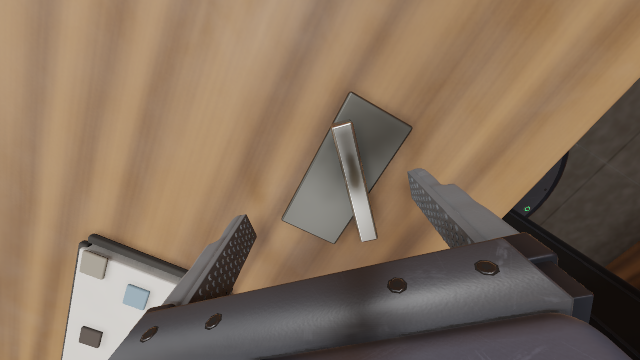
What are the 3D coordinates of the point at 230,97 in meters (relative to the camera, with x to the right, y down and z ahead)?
(-0.061, -0.056, 0.154)

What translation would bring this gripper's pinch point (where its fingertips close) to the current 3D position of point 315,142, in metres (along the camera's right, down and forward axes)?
(-0.008, -0.045, 0.009)

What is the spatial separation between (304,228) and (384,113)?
0.105 meters

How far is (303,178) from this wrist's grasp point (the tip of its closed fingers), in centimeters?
2.9

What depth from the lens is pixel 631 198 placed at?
40.53 inches

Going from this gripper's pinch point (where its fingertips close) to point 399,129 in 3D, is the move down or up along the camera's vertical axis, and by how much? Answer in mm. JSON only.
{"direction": "up", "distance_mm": 52}

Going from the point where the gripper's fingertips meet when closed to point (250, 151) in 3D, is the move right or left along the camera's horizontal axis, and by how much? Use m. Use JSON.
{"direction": "left", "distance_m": 0.056}

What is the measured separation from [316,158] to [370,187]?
4.6 cm

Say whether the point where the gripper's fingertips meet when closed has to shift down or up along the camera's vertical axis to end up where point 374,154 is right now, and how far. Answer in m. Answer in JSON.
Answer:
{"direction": "up", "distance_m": 0.036}

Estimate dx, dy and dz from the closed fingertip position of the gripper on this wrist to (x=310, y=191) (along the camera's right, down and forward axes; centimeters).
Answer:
(-1.2, -0.9, 1.7)

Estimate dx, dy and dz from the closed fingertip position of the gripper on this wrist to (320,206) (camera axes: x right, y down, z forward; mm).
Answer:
(-4, 3, 21)

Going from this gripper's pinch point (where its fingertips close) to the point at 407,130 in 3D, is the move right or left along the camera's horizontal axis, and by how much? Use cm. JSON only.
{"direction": "right", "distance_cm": 5.4}

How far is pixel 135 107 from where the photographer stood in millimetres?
158

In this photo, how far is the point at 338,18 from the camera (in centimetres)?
13.6

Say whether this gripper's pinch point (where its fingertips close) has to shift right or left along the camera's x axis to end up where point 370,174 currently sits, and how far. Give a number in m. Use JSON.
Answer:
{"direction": "right", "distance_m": 0.032}

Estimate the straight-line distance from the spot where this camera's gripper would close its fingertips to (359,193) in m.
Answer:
0.024

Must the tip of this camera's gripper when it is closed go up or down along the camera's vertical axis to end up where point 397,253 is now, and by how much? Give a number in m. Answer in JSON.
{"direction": "down", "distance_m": 0.046}

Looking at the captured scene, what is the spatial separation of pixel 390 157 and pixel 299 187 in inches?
2.73

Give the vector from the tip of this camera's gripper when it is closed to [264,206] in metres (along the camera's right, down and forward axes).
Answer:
(-0.050, 0.004, 0.030)

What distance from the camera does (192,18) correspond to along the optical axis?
0.138m
